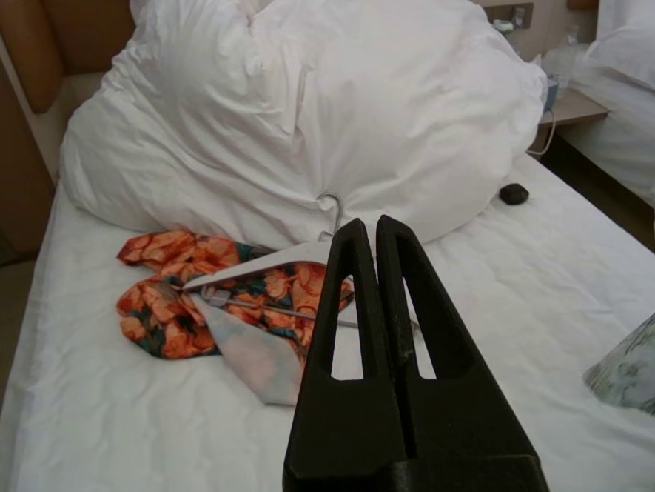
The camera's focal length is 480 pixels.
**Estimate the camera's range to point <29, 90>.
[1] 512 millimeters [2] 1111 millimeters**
[2] 1111 millimeters

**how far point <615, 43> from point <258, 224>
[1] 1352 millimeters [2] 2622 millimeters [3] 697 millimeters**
[1] 1352 millimeters

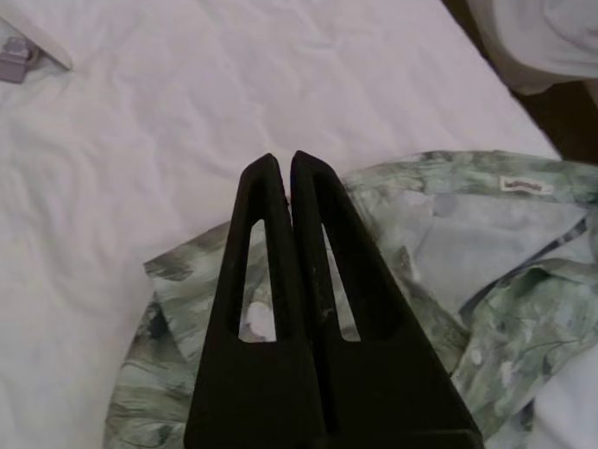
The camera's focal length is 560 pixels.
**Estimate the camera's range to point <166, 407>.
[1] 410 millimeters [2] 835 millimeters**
[1] 410 millimeters

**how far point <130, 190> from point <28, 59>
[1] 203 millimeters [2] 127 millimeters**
[1] 203 millimeters

